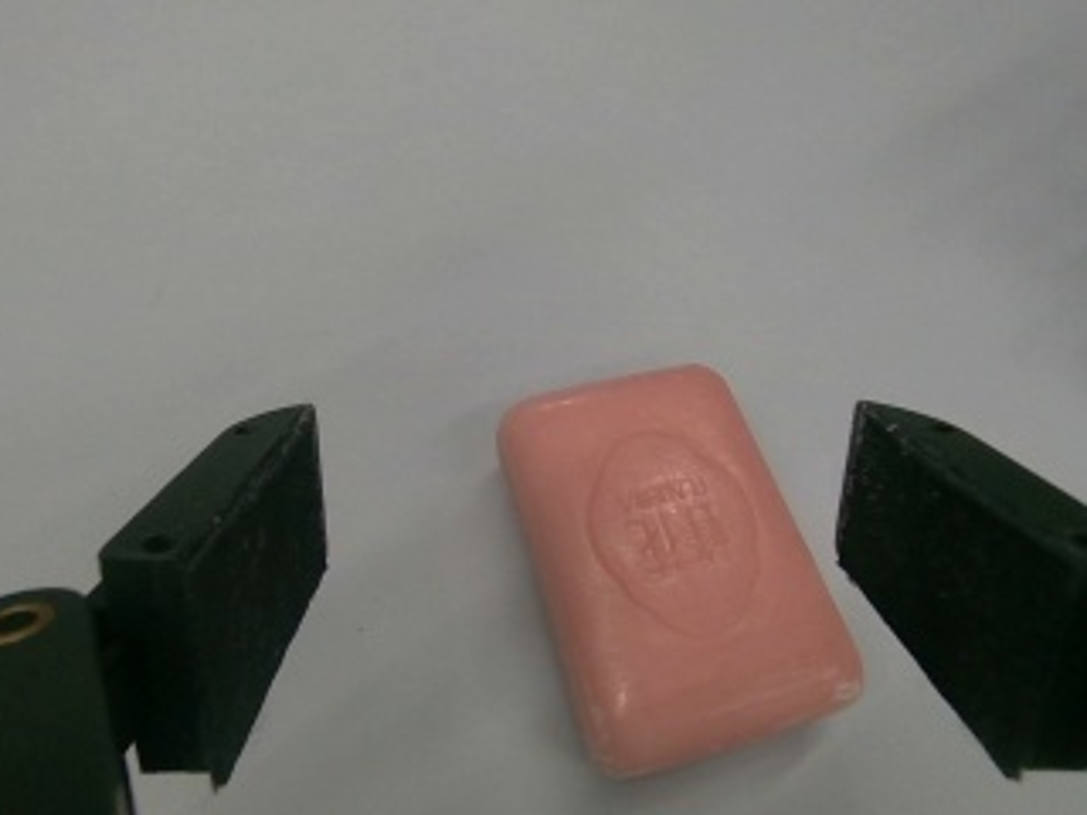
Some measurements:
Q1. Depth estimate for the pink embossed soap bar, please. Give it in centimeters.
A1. 13.4 cm

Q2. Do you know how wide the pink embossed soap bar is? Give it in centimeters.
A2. 5.1 cm

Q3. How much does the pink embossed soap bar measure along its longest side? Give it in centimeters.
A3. 7.5 cm

